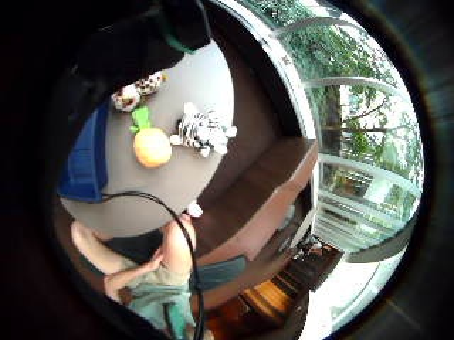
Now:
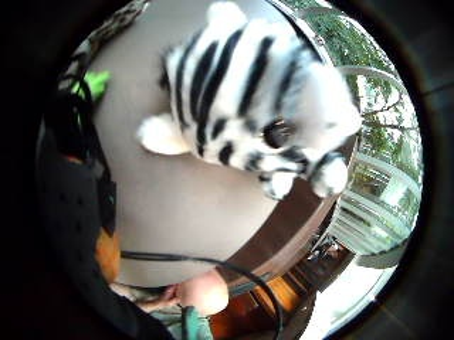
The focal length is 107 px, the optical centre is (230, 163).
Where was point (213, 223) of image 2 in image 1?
[189, 170]
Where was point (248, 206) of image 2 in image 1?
[203, 165]
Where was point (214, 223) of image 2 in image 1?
[190, 170]
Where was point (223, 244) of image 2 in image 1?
[193, 184]
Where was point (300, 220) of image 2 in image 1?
[258, 203]
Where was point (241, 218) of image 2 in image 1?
[200, 171]
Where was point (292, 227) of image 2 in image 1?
[253, 208]
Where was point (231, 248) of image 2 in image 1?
[197, 188]
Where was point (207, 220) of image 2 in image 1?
[187, 168]
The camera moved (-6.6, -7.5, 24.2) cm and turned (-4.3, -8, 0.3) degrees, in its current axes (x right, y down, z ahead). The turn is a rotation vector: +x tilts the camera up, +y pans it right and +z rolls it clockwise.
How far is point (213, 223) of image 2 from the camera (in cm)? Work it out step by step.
Same point in image 1: (189, 170)
Lens distortion: too large to triangulate
Depth ≈ 11.8 cm
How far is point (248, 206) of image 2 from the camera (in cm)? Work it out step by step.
Same point in image 1: (203, 165)
Lens distortion: small
With the camera's turn undone = (203, 165) rotated by (4.3, 8, -0.3) degrees = (218, 157)
Parallax in y = 157 - 206 = -49 px
Pixels from centre = 157 - 163 = -6 px
Depth = (focal length × move down - pixels from centre × move ahead) / parallax = (107 × (-7.5) - (-6) × 24.2) / (-49) = (-802.5 - (-145.2)) / (-49) = -657.3 / (-49) = 13.4 cm
